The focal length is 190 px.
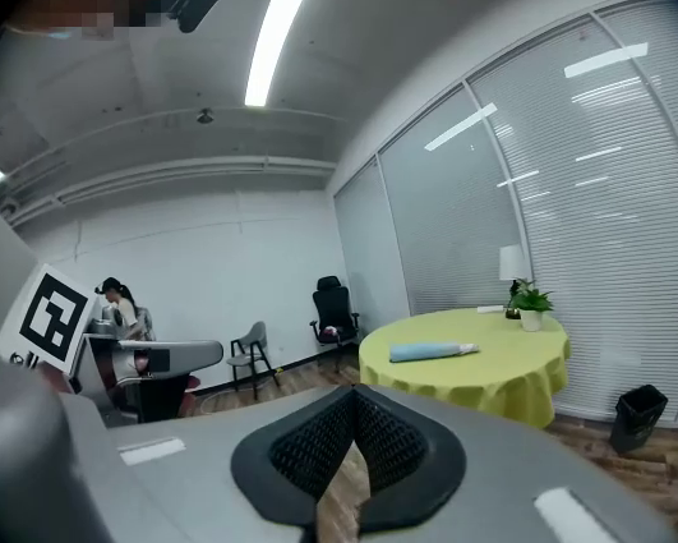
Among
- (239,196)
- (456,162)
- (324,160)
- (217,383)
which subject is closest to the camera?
(456,162)

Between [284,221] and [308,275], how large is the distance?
0.85 meters

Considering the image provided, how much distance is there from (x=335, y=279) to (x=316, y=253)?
476mm

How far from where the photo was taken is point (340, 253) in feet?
9.71

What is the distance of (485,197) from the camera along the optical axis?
1037 mm

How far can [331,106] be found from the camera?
7.566 feet

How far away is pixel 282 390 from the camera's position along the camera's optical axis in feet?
6.21

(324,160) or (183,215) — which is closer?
(183,215)

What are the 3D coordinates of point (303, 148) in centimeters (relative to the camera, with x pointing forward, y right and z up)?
(279.3, -58.4, 193.7)

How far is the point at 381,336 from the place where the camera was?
1.02 metres

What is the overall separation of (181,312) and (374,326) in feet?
8.01

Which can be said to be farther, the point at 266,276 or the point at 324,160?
the point at 324,160

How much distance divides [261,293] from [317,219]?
4.464ft

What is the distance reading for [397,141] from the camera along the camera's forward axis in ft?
5.34

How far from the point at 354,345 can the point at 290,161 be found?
2.73m

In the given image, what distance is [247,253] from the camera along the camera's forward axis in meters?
2.47

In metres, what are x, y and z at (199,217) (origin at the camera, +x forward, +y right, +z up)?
(2.278, -1.859, 0.731)

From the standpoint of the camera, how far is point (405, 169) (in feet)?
5.28

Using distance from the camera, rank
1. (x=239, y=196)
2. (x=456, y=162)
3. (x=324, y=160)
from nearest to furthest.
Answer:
(x=456, y=162), (x=239, y=196), (x=324, y=160)

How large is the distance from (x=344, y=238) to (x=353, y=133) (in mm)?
1407

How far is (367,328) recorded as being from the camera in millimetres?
2528

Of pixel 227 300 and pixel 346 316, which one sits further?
pixel 346 316

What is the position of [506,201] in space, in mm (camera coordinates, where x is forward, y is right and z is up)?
(922, 1024, 458)
